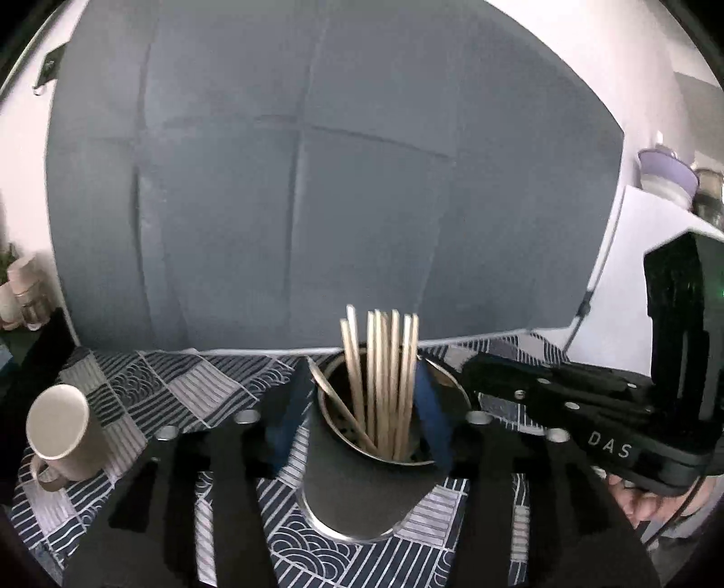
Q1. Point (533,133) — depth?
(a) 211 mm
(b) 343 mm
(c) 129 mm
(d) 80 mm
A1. b

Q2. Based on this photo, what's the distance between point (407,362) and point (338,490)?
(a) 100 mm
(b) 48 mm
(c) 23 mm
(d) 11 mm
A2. a

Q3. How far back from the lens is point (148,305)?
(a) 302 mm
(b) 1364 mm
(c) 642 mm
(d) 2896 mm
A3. a

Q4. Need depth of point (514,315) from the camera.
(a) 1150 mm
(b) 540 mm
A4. b

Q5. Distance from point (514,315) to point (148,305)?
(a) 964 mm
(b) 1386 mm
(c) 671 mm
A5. c

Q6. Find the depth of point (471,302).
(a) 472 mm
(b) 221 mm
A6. a

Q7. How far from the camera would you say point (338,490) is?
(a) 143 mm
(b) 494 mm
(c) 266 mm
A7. a

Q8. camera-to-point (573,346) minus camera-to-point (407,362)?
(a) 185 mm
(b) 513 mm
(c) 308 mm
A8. b

